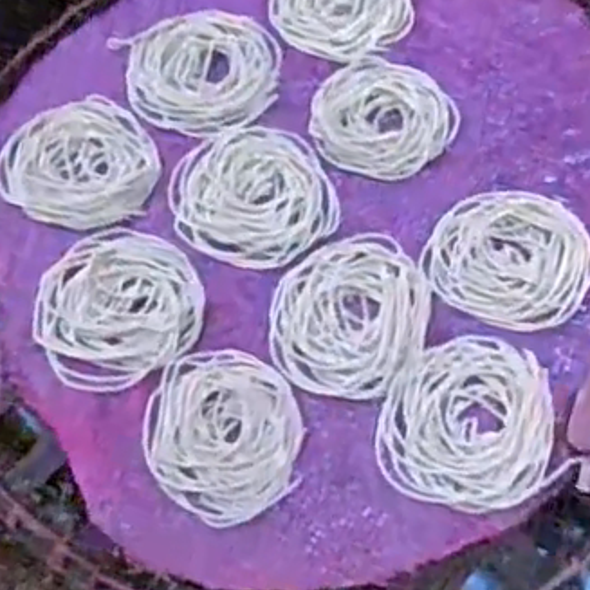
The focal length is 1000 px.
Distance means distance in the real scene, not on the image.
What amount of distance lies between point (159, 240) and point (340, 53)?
14.1 centimetres

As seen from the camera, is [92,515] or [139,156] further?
[139,156]

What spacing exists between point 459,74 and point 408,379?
0.559 ft

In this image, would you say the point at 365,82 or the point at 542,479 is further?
the point at 365,82

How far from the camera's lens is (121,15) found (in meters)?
0.547

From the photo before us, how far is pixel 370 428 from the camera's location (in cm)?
43.4

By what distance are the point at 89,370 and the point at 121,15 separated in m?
0.211

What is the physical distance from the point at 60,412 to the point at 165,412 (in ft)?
0.155

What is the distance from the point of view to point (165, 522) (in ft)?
1.378

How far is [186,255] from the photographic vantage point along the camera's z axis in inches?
18.81

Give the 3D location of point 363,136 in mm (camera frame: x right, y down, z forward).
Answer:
(34, -80, 498)

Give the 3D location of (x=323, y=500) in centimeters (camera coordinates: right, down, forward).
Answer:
(1.2, 8.5, 42.3)

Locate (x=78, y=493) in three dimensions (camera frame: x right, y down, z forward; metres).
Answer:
(-0.091, 0.083, 0.430)

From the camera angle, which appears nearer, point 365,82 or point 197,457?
point 197,457

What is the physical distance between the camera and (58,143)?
507 mm

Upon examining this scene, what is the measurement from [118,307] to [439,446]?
159 mm

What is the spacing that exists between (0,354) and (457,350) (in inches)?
8.16

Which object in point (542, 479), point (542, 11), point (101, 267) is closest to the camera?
point (542, 479)

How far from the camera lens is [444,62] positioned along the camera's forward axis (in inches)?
20.28

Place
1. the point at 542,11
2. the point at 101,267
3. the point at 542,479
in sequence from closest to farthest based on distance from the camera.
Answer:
the point at 542,479
the point at 101,267
the point at 542,11

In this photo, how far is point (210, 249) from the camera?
0.480 metres

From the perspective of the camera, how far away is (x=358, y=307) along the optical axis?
45.9cm

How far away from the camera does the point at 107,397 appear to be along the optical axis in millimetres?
447
